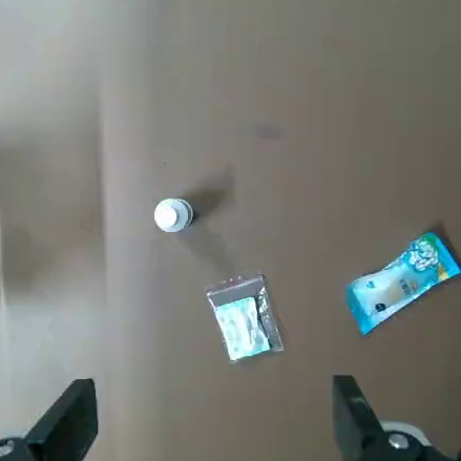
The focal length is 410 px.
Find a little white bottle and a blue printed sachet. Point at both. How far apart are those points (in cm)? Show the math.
Little white bottle: at (172, 216), depth ~ 52.2 cm
Blue printed sachet: at (401, 281), depth ~ 60.5 cm
Gap across the image ~ 34.0 cm
Depth gap = 60.5 - 52.2 = 8.3 cm
Total distance = sqrt(gap across the image**2 + depth gap**2) = sqrt(34.0**2 + 8.3**2) = 35.0 cm
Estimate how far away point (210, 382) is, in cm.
63.8
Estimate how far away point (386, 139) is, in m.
0.596
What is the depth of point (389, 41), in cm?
58.3
